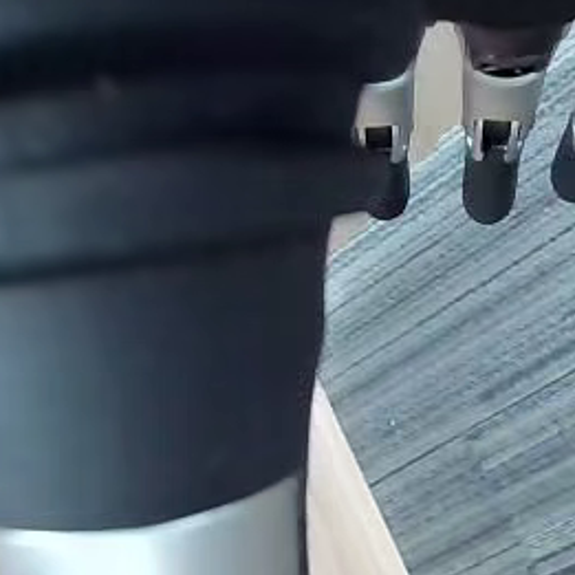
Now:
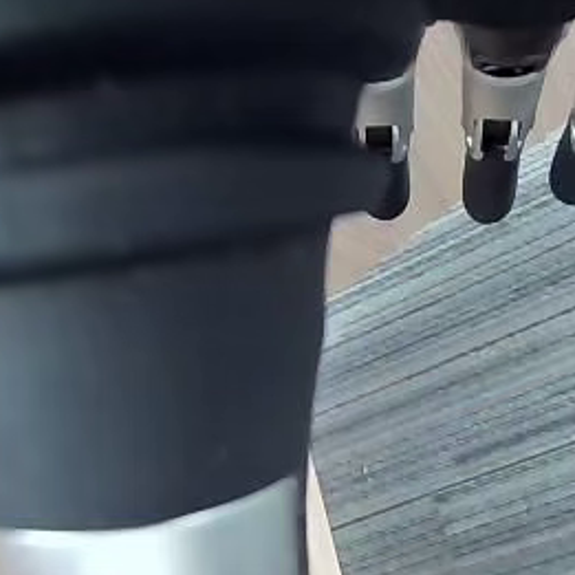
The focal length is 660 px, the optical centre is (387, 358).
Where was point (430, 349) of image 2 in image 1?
[437, 291]
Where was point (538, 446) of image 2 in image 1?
[560, 368]
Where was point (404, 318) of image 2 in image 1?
[405, 265]
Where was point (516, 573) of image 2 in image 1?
[559, 495]
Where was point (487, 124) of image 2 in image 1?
on the gripper
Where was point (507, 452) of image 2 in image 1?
[531, 380]
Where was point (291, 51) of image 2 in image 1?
on the gripper
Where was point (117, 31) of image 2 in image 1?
on the gripper
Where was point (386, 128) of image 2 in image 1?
on the gripper
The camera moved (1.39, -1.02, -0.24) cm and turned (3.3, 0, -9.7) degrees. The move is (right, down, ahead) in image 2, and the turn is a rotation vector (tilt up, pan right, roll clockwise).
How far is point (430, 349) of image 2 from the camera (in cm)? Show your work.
Same point in image 1: (437, 291)
Lens distortion: small
Corrected for the turn = (437, 291) rotated by (-3.3, 0, 9.7) degrees = (444, 338)
Parallax in x = 444 - 430 = 14 px
Pixels from centre = 444 - 387 = 57 px
Depth = (focal length * move right - pixels from centre * move ahead) / parallax = (660 * 1.39 - 57 * (-0.24)) / 14 = (917.4 - (-13.68)) / 14 = 931.08 / 14 = 66.5 cm
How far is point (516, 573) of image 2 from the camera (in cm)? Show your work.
Same point in image 1: (559, 495)
Lens distortion: small
Corrected for the turn = (559, 495) rotated by (-3.3, 0, 9.7) degrees = (532, 563)
Parallax in x = 532 - 516 = 16 px
Pixels from centre = 532 - 387 = 145 px
Depth = (focal length * move right - pixels from centre * move ahead) / parallax = (660 * 1.39 - 145 * (-0.24)) / 16 = (917.4 - (-34.8)) / 16 = 952.2 / 16 = 59.5 cm
